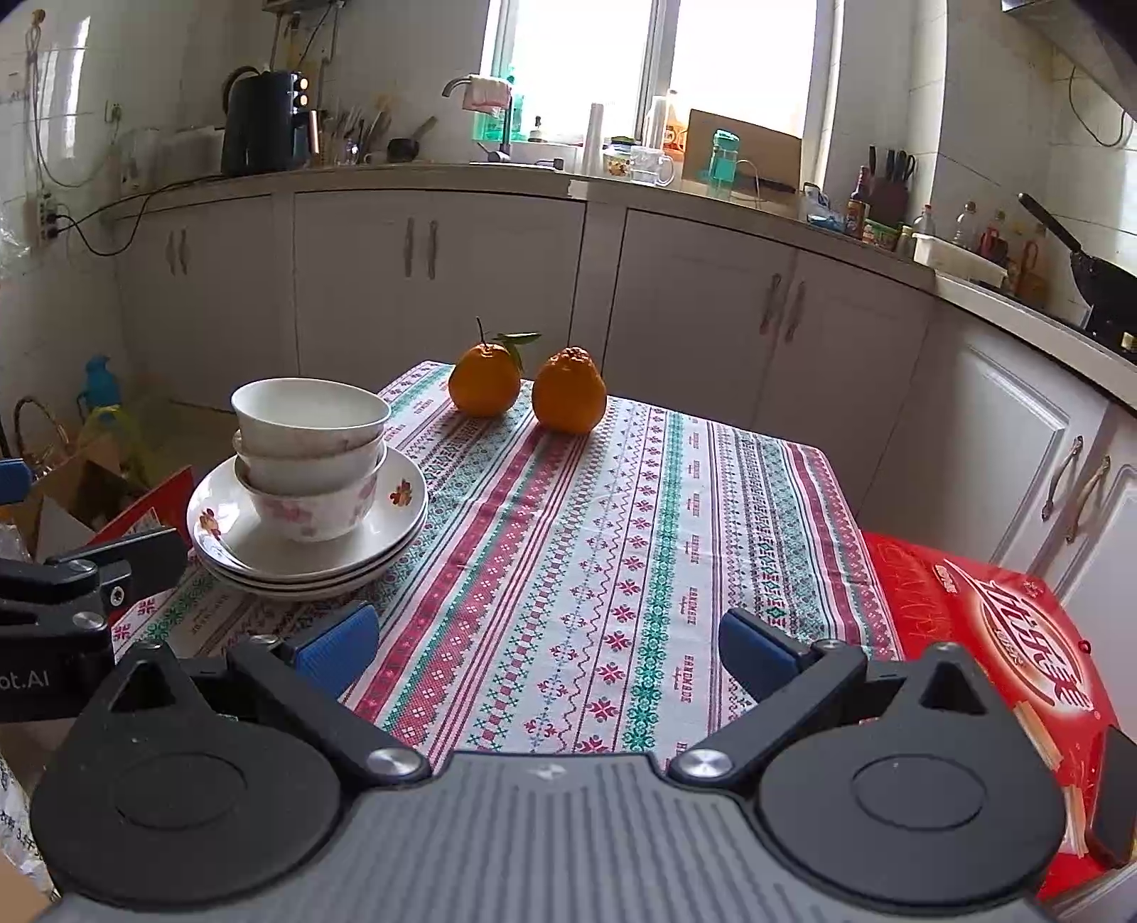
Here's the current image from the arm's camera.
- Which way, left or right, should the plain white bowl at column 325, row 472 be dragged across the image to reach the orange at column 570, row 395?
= right
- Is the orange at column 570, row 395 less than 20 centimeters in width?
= Yes
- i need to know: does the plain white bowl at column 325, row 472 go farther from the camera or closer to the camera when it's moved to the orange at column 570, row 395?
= farther
